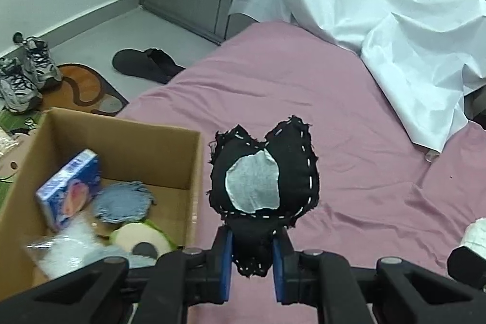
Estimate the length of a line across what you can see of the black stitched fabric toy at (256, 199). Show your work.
Actual span ≈ 4.4 cm
Opposite edges: (213, 207), (319, 188)
Apparent span = √((319 - 213)² + (207 - 188)²) = 108 px
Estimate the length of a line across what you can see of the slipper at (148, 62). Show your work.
Actual span ≈ 11.0 cm
Opposite edges: (144, 79), (152, 48)
Apparent span = √((152 - 144)² + (79 - 48)²) = 32 px
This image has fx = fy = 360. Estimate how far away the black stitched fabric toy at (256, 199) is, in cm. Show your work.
Depth = focal length × actual span / apparent span = 360 × 4.4 / 108 = 14.7 cm
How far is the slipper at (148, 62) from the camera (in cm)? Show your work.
Depth = focal length × actual span / apparent span = 360 × 11.0 / 32 = 123.8 cm
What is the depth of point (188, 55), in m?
1.355
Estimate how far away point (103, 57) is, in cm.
124.9
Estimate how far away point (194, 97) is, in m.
0.482
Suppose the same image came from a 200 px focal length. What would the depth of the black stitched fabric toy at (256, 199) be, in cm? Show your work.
Depth = focal length × actual span / apparent span = 200 × 4.4 / 108 = 8.1 cm
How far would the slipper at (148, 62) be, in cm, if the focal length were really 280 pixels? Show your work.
Depth = focal length × actual span / apparent span = 280 × 11.0 / 32 = 96.2 cm
